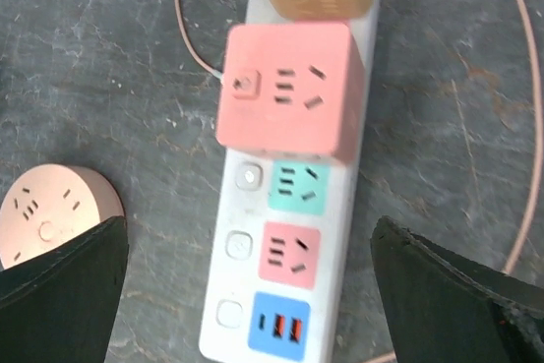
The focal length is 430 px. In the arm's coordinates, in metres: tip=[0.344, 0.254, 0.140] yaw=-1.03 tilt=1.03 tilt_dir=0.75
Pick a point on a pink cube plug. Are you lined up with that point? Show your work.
Pink cube plug: at (285, 87)
Spot straight below the gripper: (308, 223)
Offset right in the picture: about 0.003 m
Offset up in the picture: about 0.061 m
Picture right, in the arm's axes = (cos(yaw), sin(yaw)) = (cos(-1.03), sin(-1.03)) = (0.515, -0.857)
Picture up, in the arm's axes = (-sin(yaw), cos(yaw)) = (0.857, 0.515)
Move = offset right * picture right + offset up * picture up = 0.003 * (0.515, -0.857) + 0.061 * (0.857, 0.515) = (0.054, 0.029) m
Goal = tip + move = (0.344, 0.254) + (0.054, 0.029) = (0.398, 0.283) m
Distance to move = sqrt(0.054^2 + 0.029^2) = 0.061 m
Lined up (within 0.02 m)? 0.061 >= 0.02, so no
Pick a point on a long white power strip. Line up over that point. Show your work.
Long white power strip: at (252, 265)
Spot straight below the gripper: (308, 223)
Offset right in the picture: about -0.034 m
Offset up in the picture: about -0.025 m
Picture right, in the arm's axes = (cos(yaw), sin(yaw)) = (cos(-1.03), sin(-1.03)) = (0.515, -0.857)
Picture up, in the arm's axes = (-sin(yaw), cos(yaw)) = (0.857, 0.515)
Move = offset right * picture right + offset up * picture up = -0.034 * (0.515, -0.857) + (-0.025) * (0.857, 0.515) = (-0.039, 0.016) m
Goal = tip + move = (0.344, 0.254) + (-0.039, 0.016) = (0.305, 0.270) m
Distance to move = sqrt((-0.039)^2 + 0.016^2) = 0.042 m
Lined up before the move (within 0.02 m)? 0.042 >= 0.02, so no
